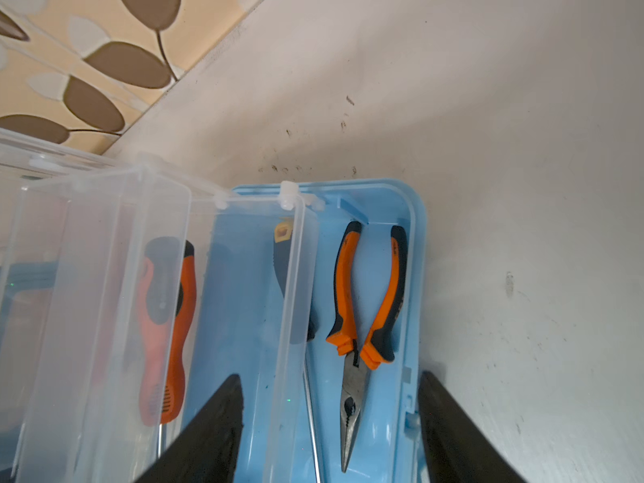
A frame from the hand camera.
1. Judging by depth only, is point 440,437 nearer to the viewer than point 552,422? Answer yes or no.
Yes.
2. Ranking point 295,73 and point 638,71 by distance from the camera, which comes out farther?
Point 295,73.
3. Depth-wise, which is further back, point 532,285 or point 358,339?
Point 358,339.
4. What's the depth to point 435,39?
8.8 inches.
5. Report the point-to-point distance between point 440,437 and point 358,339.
5.3 inches.
